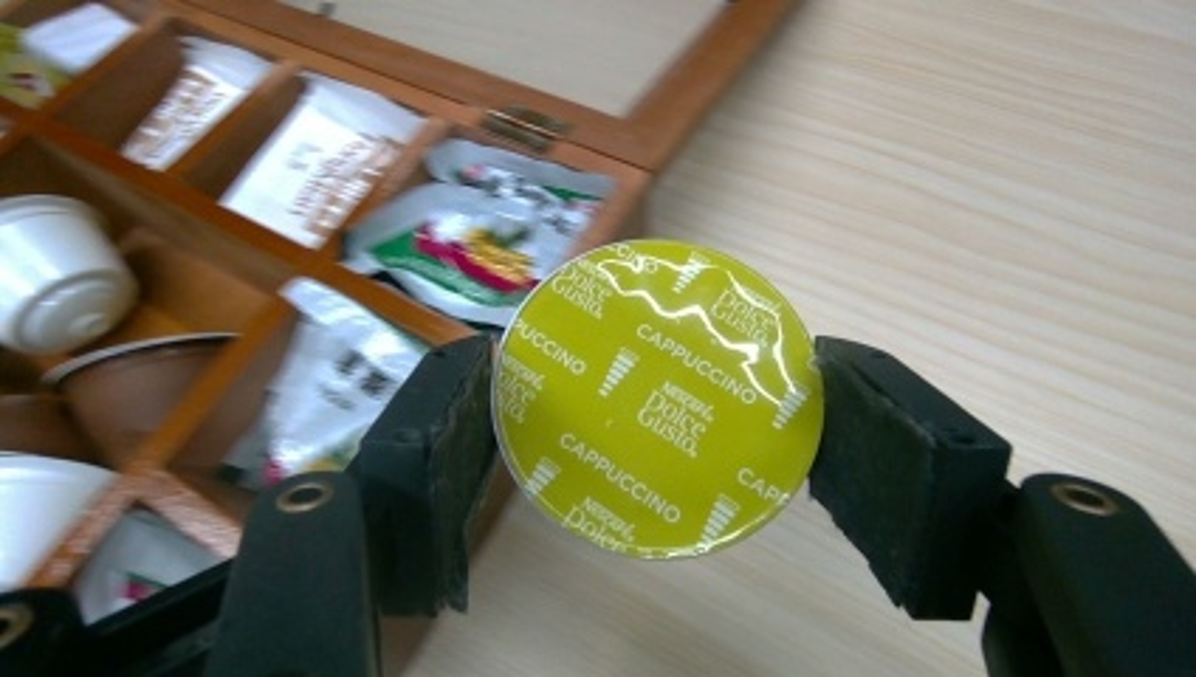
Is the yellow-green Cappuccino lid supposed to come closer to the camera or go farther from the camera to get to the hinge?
Farther.
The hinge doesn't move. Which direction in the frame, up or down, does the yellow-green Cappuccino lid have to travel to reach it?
Up.
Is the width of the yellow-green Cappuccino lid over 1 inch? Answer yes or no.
Yes.
